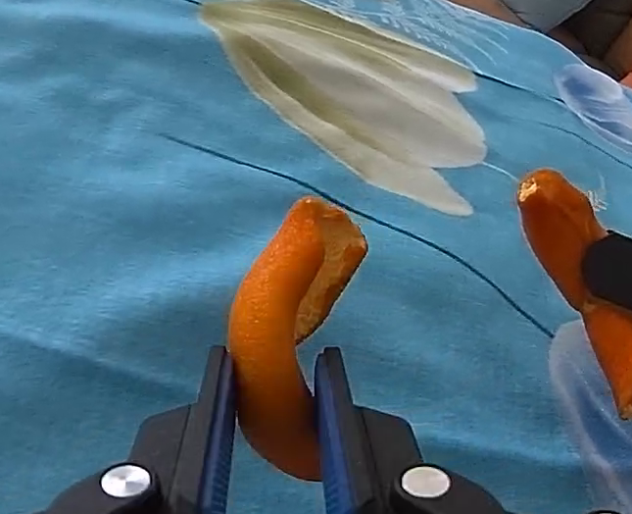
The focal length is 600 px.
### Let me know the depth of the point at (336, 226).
About 0.133 metres from the camera.

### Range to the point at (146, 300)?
Approximately 0.163 metres.

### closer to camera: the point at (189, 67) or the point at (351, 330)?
The point at (351, 330), by the look of it.

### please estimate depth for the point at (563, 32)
Around 1.491 metres.

